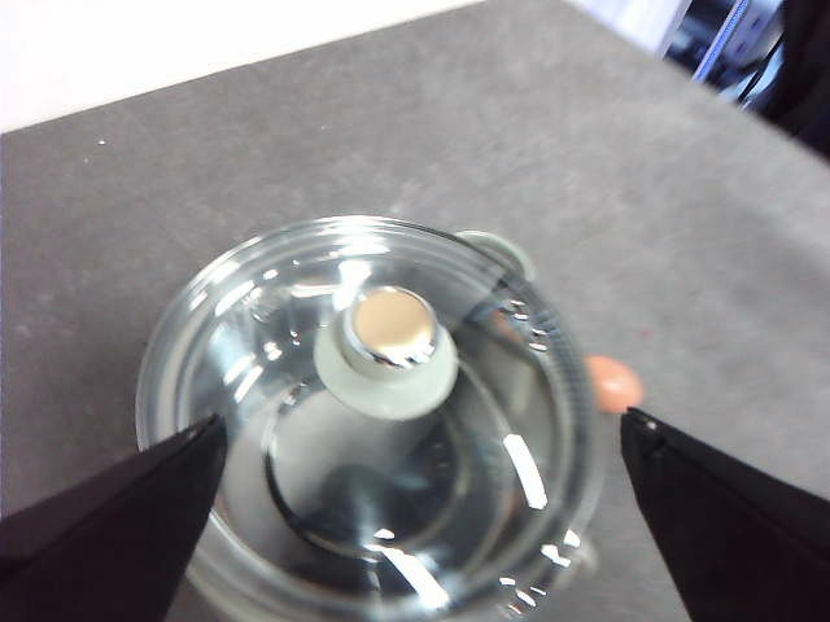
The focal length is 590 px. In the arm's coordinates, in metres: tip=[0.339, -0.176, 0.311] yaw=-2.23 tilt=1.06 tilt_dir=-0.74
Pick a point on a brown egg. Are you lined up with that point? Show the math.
Brown egg: pixel (617, 388)
Spot straight below the gripper: (374, 610)
Offset right in the picture ≈ 0.190 m
Offset up in the picture ≈ 0.185 m
Picture right, in the arm's axes = (cos(yaw), sin(yaw)) = (cos(-2.23), sin(-2.23)) = (-0.612, -0.790)
Picture up, in the arm's axes = (-sin(yaw), cos(yaw)) = (0.790, -0.612)
Move = offset right × picture right + offset up × picture up = 0.190 × (-0.612, -0.790) + 0.185 × (0.790, -0.612) = (0.030, -0.263) m
Goal = tip + move = (0.339, -0.176) + (0.030, -0.263) = (0.369, -0.439) m
Length of the move = √(0.030² + (-0.263)²) = 0.265 m
Lined up (within 0.02 m)? 0.265 ≥ 0.02, so no
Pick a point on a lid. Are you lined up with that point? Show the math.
Lid: pixel (396, 385)
Spot straight below the gripper: (374, 610)
Offset right in the picture ≈ 0.003 m
Offset up in the picture ≈ 0.084 m
Picture right, in the arm's axes = (cos(yaw), sin(yaw)) = (cos(-2.23), sin(-2.23)) = (-0.612, -0.790)
Picture up, in the arm's axes = (-sin(yaw), cos(yaw)) = (0.790, -0.612)
Move = offset right × picture right + offset up × picture up = 0.003 × (-0.612, -0.790) + 0.084 × (0.790, -0.612) = (0.065, -0.054) m
Goal = tip + move = (0.339, -0.176) + (0.065, -0.054) = (0.404, -0.230) m
Length of the move = √(0.065² + (-0.054)²) = 0.085 m
Lined up (within 0.02 m)? 0.085 ≥ 0.02, so no
